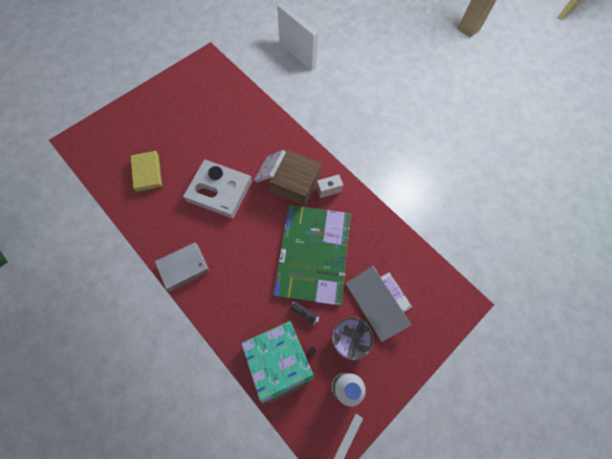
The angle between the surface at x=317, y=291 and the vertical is 90°.
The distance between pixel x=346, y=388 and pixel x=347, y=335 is 17cm.
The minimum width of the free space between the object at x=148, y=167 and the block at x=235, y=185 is 8cm.
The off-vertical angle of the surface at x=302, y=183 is 90°.
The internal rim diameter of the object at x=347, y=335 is 9cm.
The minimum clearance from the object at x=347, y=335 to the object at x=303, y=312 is 5cm.
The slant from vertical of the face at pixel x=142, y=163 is 90°.
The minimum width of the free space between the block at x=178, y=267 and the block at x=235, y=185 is 10cm.
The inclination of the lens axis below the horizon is 69°.
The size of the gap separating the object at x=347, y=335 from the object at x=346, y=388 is 3cm.
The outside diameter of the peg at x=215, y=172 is 4cm.
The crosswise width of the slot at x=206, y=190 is 3cm.
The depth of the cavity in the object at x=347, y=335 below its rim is 3cm.
